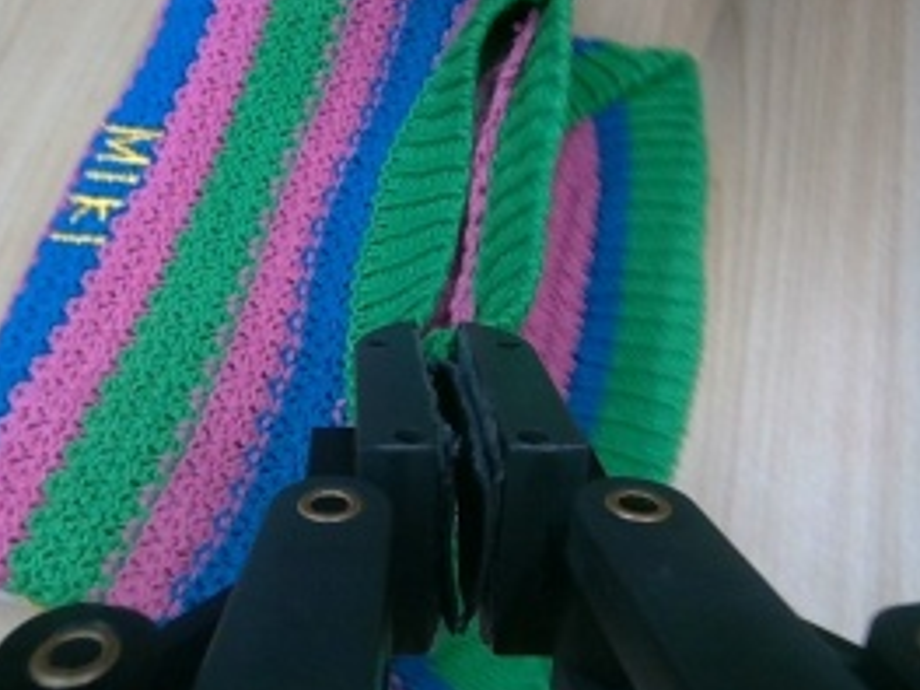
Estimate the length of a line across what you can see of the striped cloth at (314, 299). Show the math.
Actual size ≈ 14.0 cm
Opposite edges: (15, 299), (701, 299)
Size in pixels = 701 - 15 = 686 px
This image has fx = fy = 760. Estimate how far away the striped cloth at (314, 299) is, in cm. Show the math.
Distance = focal length × actual size / size in pixels = 760 × 14.0 / 686 = 15.5 cm
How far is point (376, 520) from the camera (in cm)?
7.0
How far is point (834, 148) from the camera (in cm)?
16.8
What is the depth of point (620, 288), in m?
0.16
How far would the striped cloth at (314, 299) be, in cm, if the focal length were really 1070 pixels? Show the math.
Distance = focal length × actual size / size in pixels = 1070 × 14.0 / 686 = 21.8 cm
